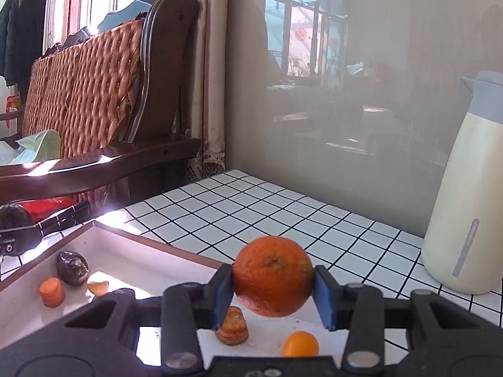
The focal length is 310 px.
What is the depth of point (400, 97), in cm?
44.9
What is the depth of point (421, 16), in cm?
38.1
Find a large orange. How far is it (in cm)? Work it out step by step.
Position in the image: (273, 276)
Opposite edges: (233, 276), (313, 276)
Size in pixels = 313 - 233 = 80 px
True size ≈ 3.3 cm
Distance from the camera = focal length * true size / size in pixels = 310 * 3.3 / 80 = 12.8 cm
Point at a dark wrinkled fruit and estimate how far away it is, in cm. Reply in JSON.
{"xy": [72, 268], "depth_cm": 28.5}
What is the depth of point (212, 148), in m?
0.694
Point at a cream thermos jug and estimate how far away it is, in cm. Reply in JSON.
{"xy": [492, 183], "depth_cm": 28.0}
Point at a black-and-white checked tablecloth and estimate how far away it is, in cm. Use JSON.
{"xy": [281, 211], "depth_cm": 51.2}
